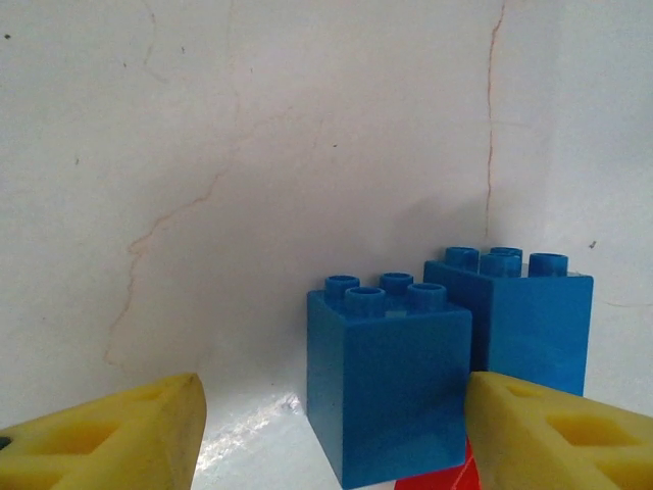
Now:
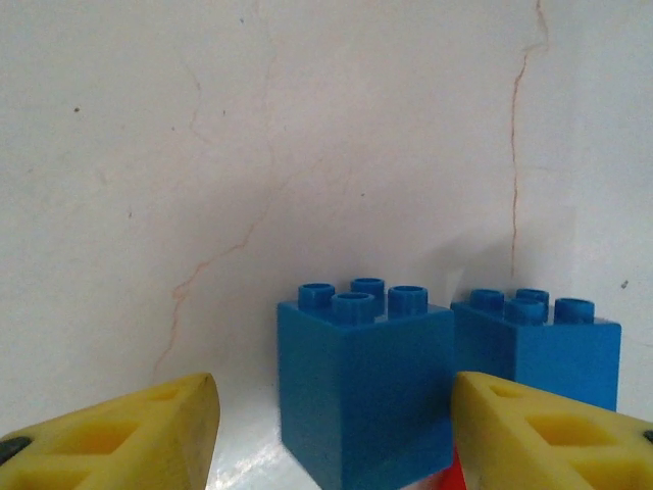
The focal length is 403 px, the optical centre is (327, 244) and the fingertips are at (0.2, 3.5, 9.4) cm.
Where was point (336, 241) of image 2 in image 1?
[305, 196]
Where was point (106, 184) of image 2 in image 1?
[46, 125]
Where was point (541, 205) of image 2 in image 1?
[516, 162]
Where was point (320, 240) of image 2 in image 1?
[289, 194]
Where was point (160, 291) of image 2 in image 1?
[114, 247]
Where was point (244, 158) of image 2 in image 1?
[206, 102]
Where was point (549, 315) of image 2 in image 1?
[522, 271]
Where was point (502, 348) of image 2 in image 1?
[478, 301]
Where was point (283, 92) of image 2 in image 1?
[248, 30]
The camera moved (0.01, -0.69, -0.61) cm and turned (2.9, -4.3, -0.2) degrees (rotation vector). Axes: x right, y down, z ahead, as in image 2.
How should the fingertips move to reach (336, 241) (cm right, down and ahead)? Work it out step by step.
Match in image 1: (305, 196)
Lens distortion: small
With the camera's turn undone = (305, 196) rotated by (-2.9, 4.3, 0.2) degrees = (335, 217)
Disparity in y = 217 - 241 = -24 px
Pixels from centre = 217 - 244 = -27 px
Depth = (focal length * move down - pixels from centre * move ahead) / disparity = (403 * (-0.69) - (-27) * (-0.61)) / (-24) = (-278.07 - 16.47) / (-24) = -294.54 / (-24) = 12.3 cm
Right of the camera = (x - centre x) * depth / focal length = (336 - 327) * 12.3 / 403 = 0.3 cm
Down from the camera = (y - centre y) * depth / focal length = (241 - 244) * 12.3 / 403 = -0.1 cm
Offset = (right, down, depth) - fingertips = (0.3, -0.1, 12.3) - (0.2, 3.5, 9.4) = (0.1, -3.6, 2.9) cm
If I closed now, would that point be between the fingertips? no
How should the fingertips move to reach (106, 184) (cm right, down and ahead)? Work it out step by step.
Match in image 1: (46, 125)
Lens distortion: small
With the camera's turn undone = (46, 125) rotated by (-2.9, 4.3, 0.2) degrees = (92, 151)
Disparity in y = 151 - 184 = -33 px
Pixels from centre = 151 - 244 = -93 px
Depth = (focal length * move down - pixels from centre * move ahead) / disparity = (403 * (-0.69) - (-93) * (-0.61)) / (-33) = (-278.07 - 56.73) / (-33) = -334.8 / (-33) = 10.1 cm
Right of the camera = (x - centre x) * depth / focal length = (106 - 327) * 10.1 / 403 = -5.5 cm
Down from the camera = (y - centre y) * depth / focal length = (184 - 244) * 10.1 / 403 = -1.5 cm
Offset = (right, down, depth) - fingertips = (-5.5, -1.5, 10.1) - (0.2, 3.5, 9.4) = (-5.7, -5.0, 0.7) cm
If I closed now, would that point be between the fingertips? no
